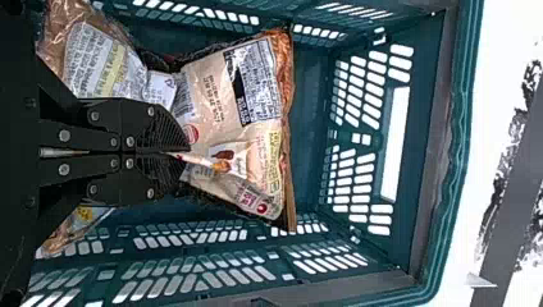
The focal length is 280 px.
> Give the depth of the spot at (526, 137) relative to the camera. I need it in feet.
5.3
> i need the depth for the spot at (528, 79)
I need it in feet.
5.1
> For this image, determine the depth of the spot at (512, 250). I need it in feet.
5.7
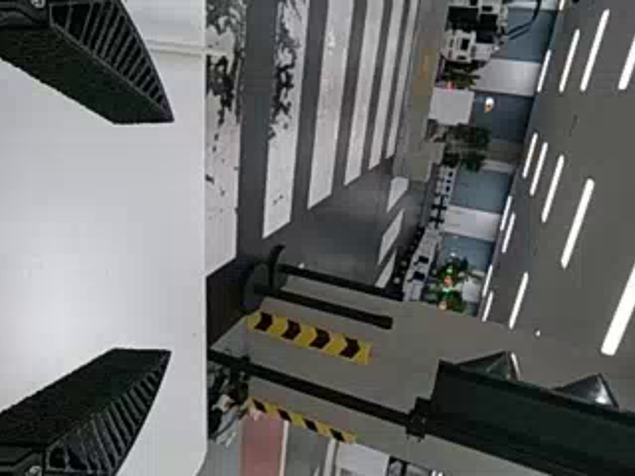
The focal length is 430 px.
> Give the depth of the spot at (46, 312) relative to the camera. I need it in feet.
1.4
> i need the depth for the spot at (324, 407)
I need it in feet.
9.0
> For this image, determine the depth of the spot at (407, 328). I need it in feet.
9.4
